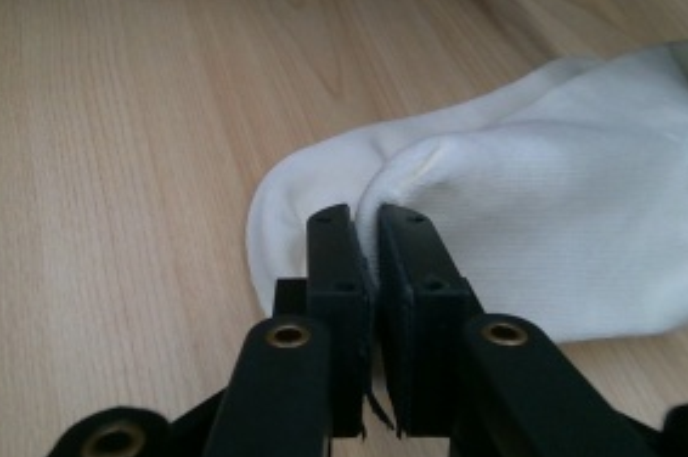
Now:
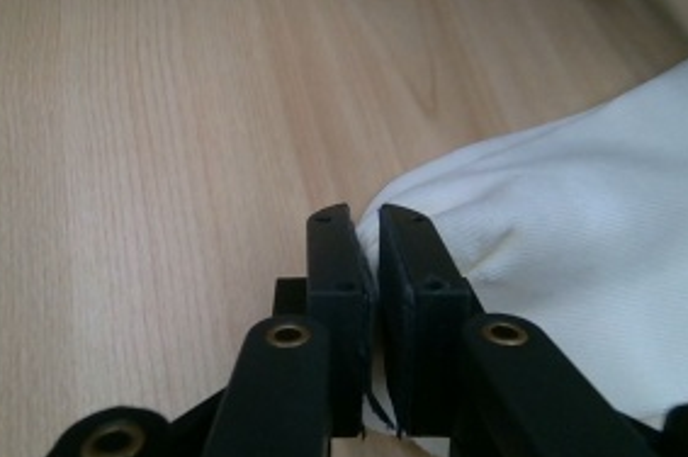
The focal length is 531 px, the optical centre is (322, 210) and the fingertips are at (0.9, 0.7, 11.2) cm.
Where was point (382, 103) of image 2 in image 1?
[297, 90]
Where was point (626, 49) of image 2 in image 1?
[499, 39]
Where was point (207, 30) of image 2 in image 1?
[148, 41]
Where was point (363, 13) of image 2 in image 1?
[279, 21]
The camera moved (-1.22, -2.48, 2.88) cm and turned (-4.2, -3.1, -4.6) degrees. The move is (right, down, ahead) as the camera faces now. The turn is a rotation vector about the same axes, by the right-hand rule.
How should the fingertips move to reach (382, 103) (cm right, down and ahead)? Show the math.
Same point in image 1: (297, 90)
Lens distortion: small
Corrected for the turn = (297, 90) rotated by (4.2, 3.1, 4.6) degrees = (337, 48)
Disparity in y = 48 - 103 = -55 px
Pixels from centre = 48 - 210 = -162 px
Depth = (focal length * move down - pixels from centre * move ahead) / disparity = (531 * (-2.48) - (-162) * 2.88) / (-55) = (-1316.88 - (-466.56)) / (-55) = -850.32 / (-55) = 15.5 cm
Right of the camera = (x - centre x) * depth / focal length = (382 - 322) * 15.5 / 531 = 1.8 cm
Down from the camera = (y - centre y) * depth / focal length = (103 - 210) * 15.5 / 531 = -3.1 cm
Offset = (right, down, depth) - fingertips = (1.8, -3.1, 15.5) - (0.9, 0.7, 11.2) = (0.9, -3.8, 4.3) cm
Between the fingers? no
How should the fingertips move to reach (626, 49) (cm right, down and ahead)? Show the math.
Same point in image 1: (499, 39)
Lens distortion: small
Corrected for the turn = (499, 39) rotated by (4.2, 3.1, 4.6) degrees = (552, 8)
Disparity in x = 552 - 626 = -74 px
Pixels from centre = 552 - 322 = 230 px
Depth = (focal length * move right - pixels from centre * move ahead) / disparity = (531 * (-1.22) - 230 * 2.88) / (-74) = (-647.82 - 662.4) / (-74) = -1310.22 / (-74) = 17.7 cm
Right of the camera = (x - centre x) * depth / focal length = (626 - 322) * 17.7 / 531 = 10.1 cm
Down from the camera = (y - centre y) * depth / focal length = (49 - 210) * 17.7 / 531 = -5.4 cm
Offset = (right, down, depth) - fingertips = (10.1, -5.4, 17.7) - (0.9, 0.7, 11.2) = (9.2, -6.1, 6.5) cm
Between the fingers? no
